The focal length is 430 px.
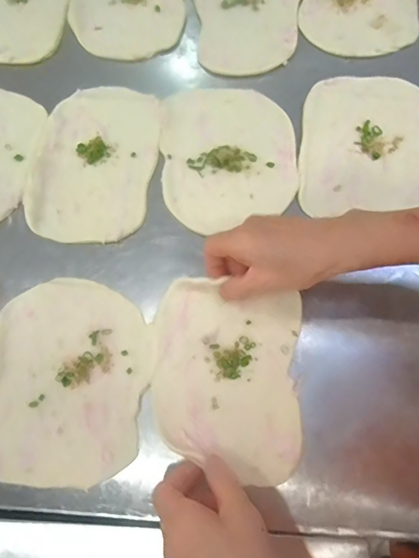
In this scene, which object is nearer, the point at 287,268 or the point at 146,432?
the point at 287,268

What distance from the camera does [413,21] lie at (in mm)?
471

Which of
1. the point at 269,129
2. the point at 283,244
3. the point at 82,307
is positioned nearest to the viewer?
the point at 283,244

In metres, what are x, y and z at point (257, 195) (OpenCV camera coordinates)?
(0.046, -0.080, 0.407)

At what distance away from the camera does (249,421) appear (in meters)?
0.350

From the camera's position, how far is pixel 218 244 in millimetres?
344

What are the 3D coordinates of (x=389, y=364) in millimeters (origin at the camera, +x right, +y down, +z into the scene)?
(152, 72, 372)

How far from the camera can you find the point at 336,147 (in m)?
0.426

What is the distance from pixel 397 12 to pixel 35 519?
61.6 cm

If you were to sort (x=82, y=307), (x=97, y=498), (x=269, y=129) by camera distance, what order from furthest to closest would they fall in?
(x=269, y=129)
(x=82, y=307)
(x=97, y=498)

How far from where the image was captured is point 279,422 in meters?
0.349

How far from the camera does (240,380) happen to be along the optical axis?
0.359 meters

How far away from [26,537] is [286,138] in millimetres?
417

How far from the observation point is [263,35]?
1.546 ft

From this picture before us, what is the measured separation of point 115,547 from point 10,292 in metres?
0.230

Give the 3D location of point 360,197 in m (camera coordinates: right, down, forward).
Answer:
(0.144, -0.078, 0.408)

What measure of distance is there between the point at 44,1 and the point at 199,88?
230 mm

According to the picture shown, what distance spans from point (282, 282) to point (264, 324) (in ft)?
0.196

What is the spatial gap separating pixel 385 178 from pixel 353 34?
194mm

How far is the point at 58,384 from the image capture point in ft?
1.181

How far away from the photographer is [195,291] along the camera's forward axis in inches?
14.97

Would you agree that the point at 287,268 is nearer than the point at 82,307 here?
Yes

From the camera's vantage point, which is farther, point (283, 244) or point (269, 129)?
point (269, 129)
